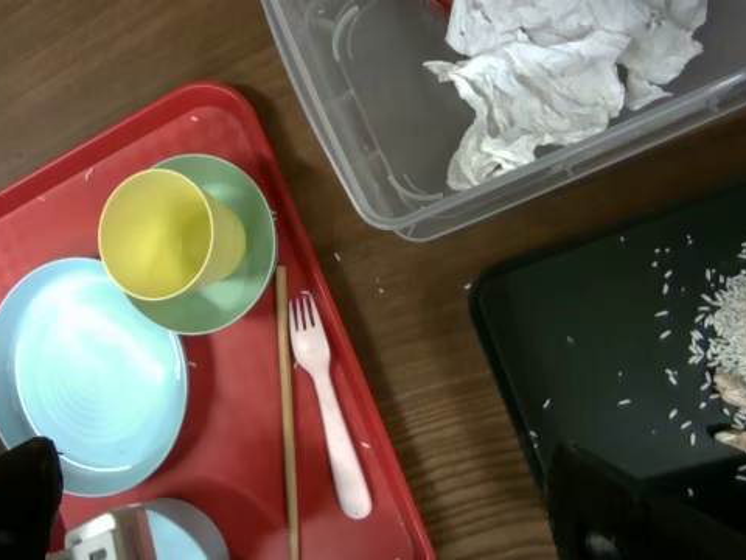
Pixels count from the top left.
the red tray near x=31, y=226 horizontal offset from tool tip ... left: 22.8 centimeters
fingertip-to-green saucer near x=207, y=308 lateral offset ... left: 6.5 centimeters
tool tip to the black tray near x=563, y=304 ... 28.3 centimeters
TCP to the red tray near x=31, y=226 along tool axis ... 32.8 centimeters
